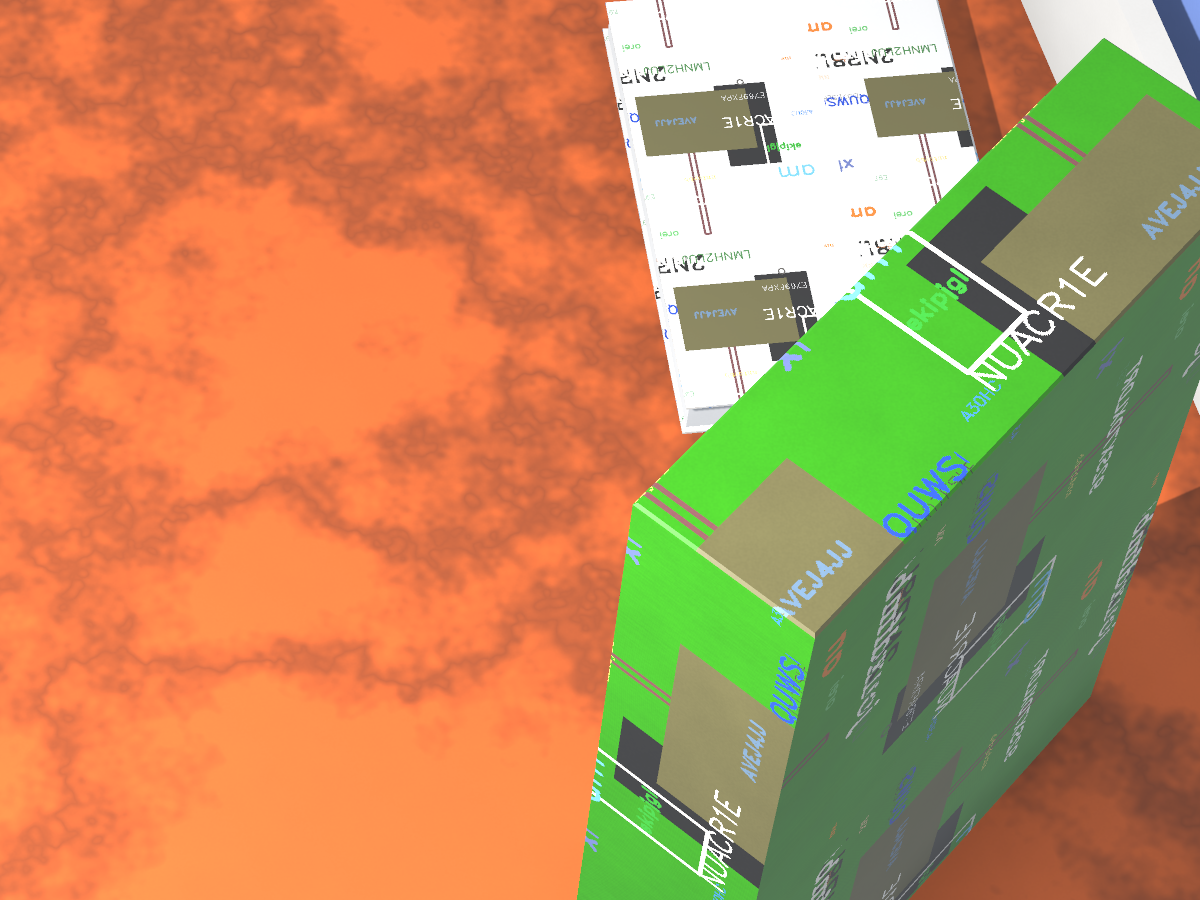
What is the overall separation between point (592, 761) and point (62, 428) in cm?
20.9

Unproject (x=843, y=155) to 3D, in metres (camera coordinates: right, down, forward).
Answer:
(0.083, -0.101, 1.383)

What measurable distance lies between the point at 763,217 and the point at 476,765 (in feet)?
0.74

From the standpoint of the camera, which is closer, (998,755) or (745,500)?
(745,500)

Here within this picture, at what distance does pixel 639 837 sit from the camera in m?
1.10

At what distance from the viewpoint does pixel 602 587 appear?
130.0cm

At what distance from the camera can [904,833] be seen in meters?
1.18

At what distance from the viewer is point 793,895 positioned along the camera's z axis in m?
1.11

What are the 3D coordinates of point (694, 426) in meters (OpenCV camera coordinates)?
(0.031, -0.008, 1.335)

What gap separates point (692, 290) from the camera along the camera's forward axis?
1.35 meters

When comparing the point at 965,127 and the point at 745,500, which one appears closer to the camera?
the point at 745,500

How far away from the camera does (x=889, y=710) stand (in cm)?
106.9

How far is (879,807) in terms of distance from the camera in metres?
1.13

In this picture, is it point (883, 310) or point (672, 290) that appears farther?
point (672, 290)

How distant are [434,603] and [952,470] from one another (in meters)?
0.34

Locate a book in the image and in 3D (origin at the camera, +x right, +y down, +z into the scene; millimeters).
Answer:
(776,165), at (60, -97, 1378)

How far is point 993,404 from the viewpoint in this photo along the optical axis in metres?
1.00

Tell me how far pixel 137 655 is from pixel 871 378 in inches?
14.02
